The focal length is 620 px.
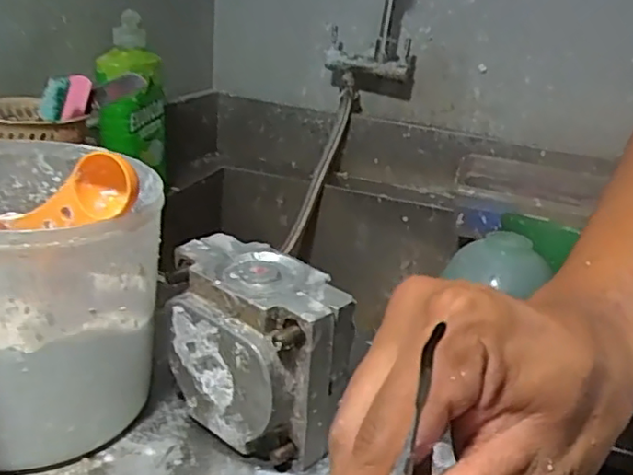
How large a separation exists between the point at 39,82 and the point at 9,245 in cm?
41.6

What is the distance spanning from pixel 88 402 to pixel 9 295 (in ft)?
0.293

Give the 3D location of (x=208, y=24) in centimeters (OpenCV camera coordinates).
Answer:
(-18.0, -35.6, 105.7)

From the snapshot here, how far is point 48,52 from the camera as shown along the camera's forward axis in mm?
668

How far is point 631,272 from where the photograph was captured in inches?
10.13

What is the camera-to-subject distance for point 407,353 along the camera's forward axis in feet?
0.646

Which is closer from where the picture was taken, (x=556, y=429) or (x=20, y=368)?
(x=556, y=429)

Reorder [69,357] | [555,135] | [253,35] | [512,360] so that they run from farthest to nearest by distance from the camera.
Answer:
[253,35]
[555,135]
[69,357]
[512,360]

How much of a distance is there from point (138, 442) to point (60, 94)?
0.293m

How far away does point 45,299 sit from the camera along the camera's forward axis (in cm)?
32.5

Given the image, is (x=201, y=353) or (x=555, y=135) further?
(x=555, y=135)

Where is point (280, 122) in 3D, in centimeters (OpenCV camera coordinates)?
(-5.7, -18.1, 99.1)

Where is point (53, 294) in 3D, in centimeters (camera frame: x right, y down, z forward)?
(-13.6, 2.9, 32.6)

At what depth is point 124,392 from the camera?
0.392 m

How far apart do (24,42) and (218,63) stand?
55.1cm

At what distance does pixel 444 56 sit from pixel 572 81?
191 millimetres

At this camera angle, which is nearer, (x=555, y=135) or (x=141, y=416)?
(x=141, y=416)

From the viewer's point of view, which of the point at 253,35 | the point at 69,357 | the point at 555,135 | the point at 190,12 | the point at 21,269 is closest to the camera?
the point at 21,269

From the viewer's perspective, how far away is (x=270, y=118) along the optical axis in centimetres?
99.2

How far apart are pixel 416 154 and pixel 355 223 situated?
14.6 cm

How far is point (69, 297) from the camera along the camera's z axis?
0.333m

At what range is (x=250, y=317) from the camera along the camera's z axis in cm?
36.3

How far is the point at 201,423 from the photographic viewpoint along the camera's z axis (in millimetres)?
419
